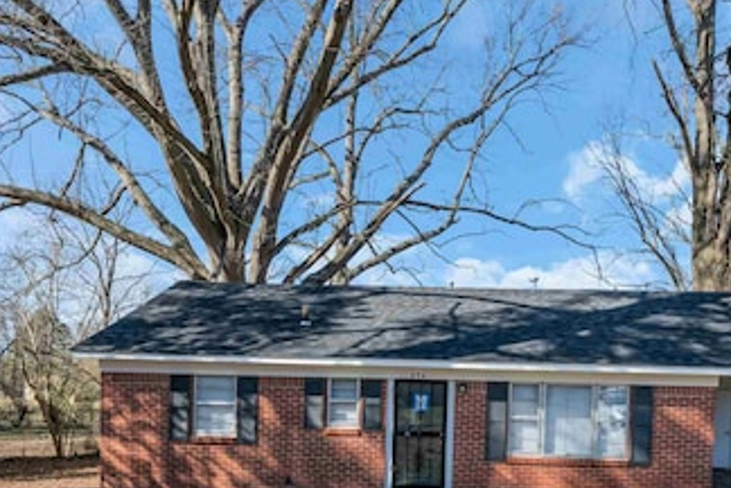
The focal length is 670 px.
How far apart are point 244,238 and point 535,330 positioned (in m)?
7.66

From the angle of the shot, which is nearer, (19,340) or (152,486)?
(152,486)

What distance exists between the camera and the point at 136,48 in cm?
1415

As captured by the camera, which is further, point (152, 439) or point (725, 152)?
point (725, 152)

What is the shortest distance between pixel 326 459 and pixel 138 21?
934 cm

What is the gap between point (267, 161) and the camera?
1617 cm

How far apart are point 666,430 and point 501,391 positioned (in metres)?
2.75

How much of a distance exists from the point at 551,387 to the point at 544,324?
1608mm

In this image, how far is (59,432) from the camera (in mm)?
19058

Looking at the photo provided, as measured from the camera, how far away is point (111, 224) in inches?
626

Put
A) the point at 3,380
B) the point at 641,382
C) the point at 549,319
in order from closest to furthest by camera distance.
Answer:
the point at 641,382 < the point at 549,319 < the point at 3,380

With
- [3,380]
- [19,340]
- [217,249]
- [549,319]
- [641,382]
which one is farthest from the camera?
[3,380]

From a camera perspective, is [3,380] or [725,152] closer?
[725,152]

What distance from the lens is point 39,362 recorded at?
1935cm

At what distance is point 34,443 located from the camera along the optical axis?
73.4ft

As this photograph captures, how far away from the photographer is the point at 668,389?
10.4 metres

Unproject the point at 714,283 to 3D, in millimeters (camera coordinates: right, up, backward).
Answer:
(8946, -1024, -16518)

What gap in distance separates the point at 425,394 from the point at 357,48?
803 cm

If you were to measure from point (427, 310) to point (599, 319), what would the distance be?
3264 millimetres

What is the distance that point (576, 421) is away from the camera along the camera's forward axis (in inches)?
419

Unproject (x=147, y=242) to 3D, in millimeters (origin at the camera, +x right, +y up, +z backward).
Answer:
(-5182, -48, -16853)

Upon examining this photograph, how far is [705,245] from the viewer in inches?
670

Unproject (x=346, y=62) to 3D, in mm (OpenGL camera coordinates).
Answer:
(-341, 3786, -14816)
